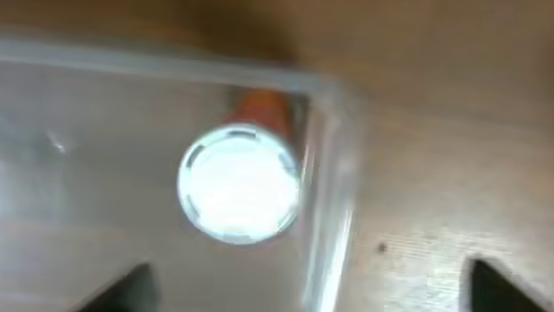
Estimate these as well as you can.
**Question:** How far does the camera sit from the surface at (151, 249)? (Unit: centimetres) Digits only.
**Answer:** 28.9

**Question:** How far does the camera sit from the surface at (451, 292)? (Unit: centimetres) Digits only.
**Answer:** 29.1

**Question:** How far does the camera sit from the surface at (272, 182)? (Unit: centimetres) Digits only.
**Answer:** 12.0

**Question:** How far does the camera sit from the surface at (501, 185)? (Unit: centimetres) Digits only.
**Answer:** 26.6

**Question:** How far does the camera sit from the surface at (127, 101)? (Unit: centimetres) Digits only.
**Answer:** 25.9

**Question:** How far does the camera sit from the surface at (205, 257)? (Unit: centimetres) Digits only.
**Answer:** 28.9

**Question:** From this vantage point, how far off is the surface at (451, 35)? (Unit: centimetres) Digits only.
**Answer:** 24.0

